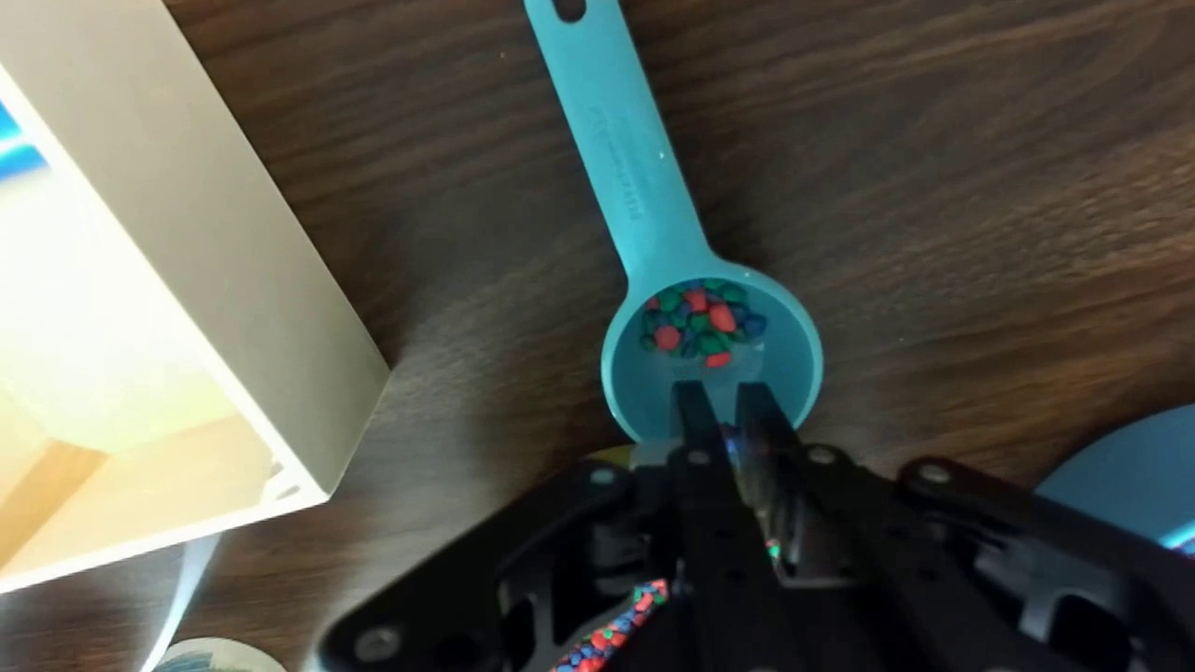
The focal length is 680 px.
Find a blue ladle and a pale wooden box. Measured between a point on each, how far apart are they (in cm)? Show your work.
Blue ladle: at (586, 45), depth ≈ 16.5 cm
Pale wooden box: at (155, 264), depth ≈ 14.7 cm
Offset in the image plane ≈ 10.7 cm
Depth offset = 16.5 − 14.7 = 1.8 cm
Straight-line distance = √(offset in the image plane² + depth offset²) = √(10.7² + 1.8²) = 10.9 cm
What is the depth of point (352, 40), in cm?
18.0
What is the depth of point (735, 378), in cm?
21.7
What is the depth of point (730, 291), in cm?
20.5
